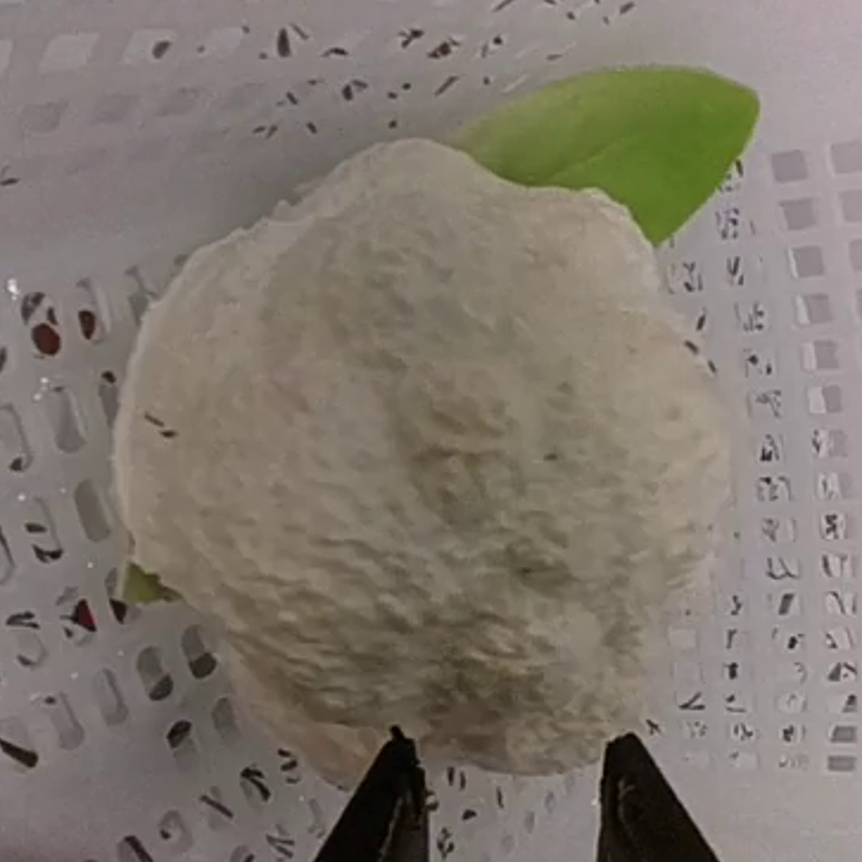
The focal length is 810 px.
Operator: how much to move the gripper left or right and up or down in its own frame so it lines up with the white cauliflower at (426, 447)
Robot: Left by 1.0cm, up by 3.7cm.
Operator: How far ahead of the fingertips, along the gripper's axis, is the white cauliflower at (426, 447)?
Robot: About 1.8cm.
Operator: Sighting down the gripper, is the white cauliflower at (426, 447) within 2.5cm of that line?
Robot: Nope.
